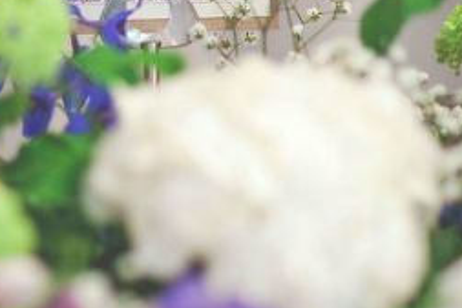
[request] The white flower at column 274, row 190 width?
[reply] 4.9in.
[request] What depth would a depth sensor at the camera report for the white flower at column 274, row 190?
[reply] 25.9in.
